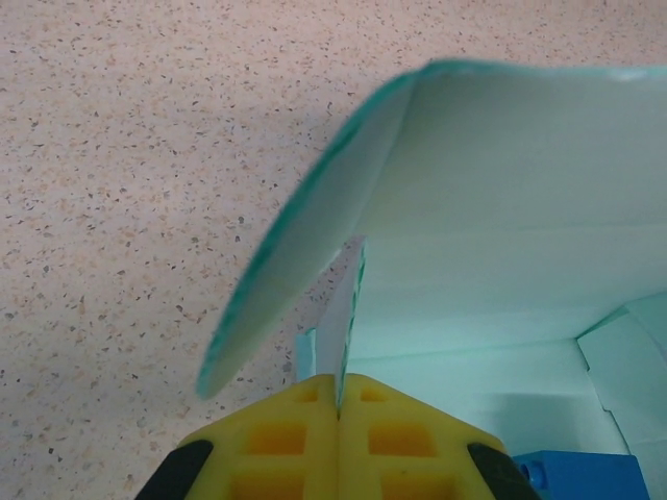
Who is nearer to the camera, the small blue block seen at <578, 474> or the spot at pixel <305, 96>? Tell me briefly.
That's the small blue block seen at <578, 474>.
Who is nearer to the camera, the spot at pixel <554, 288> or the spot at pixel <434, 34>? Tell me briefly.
That's the spot at pixel <554, 288>.
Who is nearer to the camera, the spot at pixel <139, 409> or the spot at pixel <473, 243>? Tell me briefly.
That's the spot at pixel <473, 243>.
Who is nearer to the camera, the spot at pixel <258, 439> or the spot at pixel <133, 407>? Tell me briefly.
That's the spot at pixel <258, 439>.
